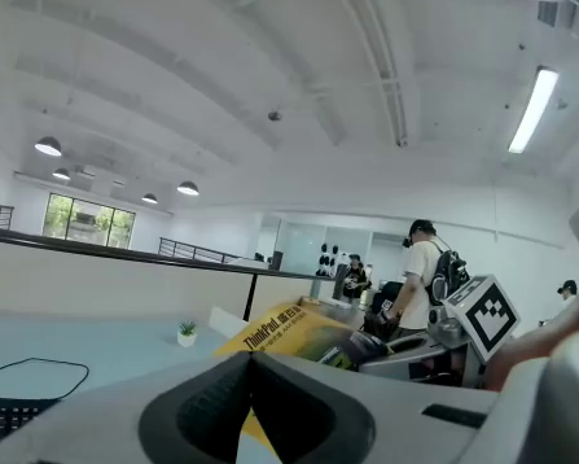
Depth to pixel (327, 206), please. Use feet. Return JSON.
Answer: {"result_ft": 12.2}
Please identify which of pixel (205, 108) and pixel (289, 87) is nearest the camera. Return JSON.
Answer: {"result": "pixel (289, 87)"}
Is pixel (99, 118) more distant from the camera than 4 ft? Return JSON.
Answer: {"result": true}
